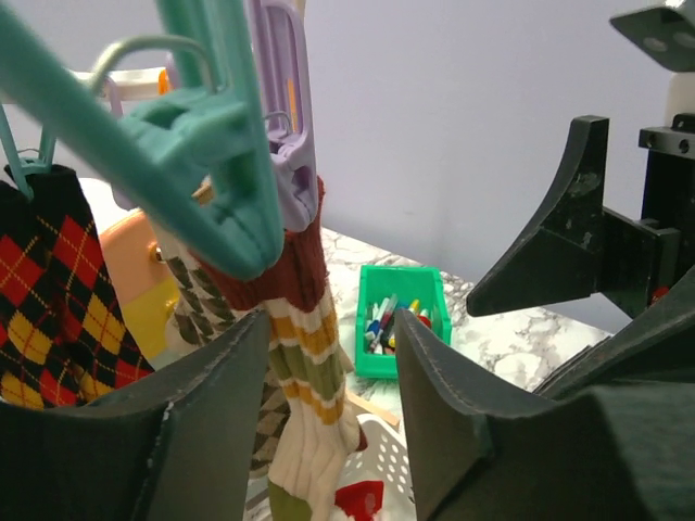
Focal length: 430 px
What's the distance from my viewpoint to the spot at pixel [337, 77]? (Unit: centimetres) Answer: 80.2 cm from the camera.
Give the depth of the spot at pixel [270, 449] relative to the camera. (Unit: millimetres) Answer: The depth is 363 mm.
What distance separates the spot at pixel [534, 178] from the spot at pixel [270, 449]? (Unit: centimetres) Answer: 56.3 cm or so.
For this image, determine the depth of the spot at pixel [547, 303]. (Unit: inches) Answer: Maybe 9.7 in.
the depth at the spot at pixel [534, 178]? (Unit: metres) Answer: Around 0.675 m.
